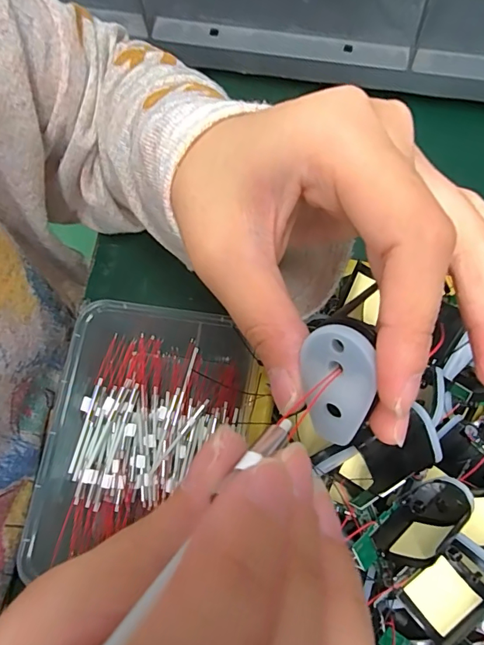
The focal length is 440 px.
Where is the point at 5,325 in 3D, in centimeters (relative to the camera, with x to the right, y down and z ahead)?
(-13.1, 0.5, 26.1)

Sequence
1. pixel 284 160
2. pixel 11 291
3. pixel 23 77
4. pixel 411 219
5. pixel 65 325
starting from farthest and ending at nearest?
1. pixel 65 325
2. pixel 11 291
3. pixel 23 77
4. pixel 284 160
5. pixel 411 219

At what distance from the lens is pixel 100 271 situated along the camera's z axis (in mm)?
351

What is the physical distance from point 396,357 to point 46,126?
0.813 feet

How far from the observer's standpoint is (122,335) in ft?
0.99

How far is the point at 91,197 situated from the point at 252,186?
0.21 m

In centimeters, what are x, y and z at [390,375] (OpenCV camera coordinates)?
(3.5, 1.3, 10.1)

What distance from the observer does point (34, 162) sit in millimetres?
264

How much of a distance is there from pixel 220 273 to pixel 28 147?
0.585ft

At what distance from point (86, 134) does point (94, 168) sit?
0.02m

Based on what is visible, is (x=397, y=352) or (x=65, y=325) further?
(x=65, y=325)

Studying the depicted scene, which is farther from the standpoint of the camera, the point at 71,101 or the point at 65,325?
the point at 65,325

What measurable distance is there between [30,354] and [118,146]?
13.0 cm

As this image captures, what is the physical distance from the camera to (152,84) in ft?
0.79

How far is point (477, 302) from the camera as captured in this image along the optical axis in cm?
12.3

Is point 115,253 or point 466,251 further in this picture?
point 115,253

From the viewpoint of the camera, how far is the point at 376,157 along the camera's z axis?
0.341 feet

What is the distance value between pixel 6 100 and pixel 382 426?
0.771 ft

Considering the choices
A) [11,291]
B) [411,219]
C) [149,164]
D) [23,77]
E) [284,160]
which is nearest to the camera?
[411,219]

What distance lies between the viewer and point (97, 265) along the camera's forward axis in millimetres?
353

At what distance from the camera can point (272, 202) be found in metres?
0.13

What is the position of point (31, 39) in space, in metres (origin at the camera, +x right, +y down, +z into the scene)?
(-0.101, -0.134, 0.251)

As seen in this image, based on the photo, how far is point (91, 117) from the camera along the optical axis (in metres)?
0.28
